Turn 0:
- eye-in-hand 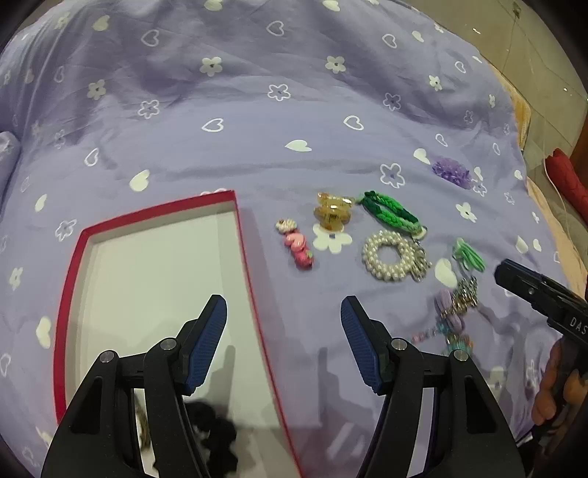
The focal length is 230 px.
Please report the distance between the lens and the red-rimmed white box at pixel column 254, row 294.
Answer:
196 mm.
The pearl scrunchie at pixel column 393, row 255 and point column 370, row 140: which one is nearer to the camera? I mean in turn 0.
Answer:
The pearl scrunchie at pixel column 393, row 255.
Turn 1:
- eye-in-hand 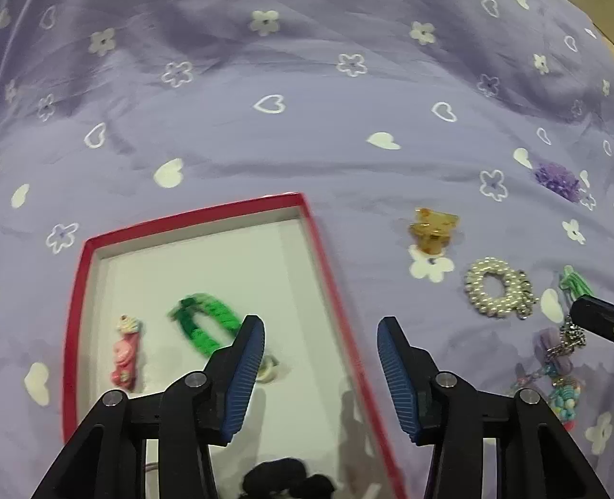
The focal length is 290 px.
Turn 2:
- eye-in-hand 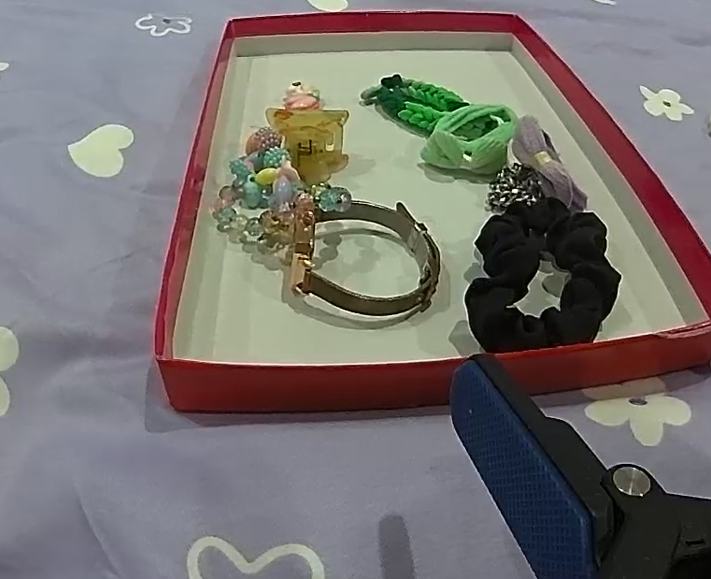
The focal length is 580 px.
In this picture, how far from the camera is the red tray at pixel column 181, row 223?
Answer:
214 mm.
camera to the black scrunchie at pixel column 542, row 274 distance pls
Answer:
225 mm.
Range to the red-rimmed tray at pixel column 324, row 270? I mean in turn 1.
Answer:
211 mm.
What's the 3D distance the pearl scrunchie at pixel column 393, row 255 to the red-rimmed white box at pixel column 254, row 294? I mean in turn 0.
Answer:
150 mm.
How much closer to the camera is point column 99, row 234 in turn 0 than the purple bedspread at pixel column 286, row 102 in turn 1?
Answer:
111 mm.
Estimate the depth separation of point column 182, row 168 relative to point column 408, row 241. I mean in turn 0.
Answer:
59 mm.
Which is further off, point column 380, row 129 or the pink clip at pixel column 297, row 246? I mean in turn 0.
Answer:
Point column 380, row 129.
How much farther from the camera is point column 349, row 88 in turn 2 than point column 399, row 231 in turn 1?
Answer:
86 mm.
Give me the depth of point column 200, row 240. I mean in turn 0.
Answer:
231 mm.
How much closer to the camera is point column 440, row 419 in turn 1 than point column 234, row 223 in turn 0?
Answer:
184 mm.
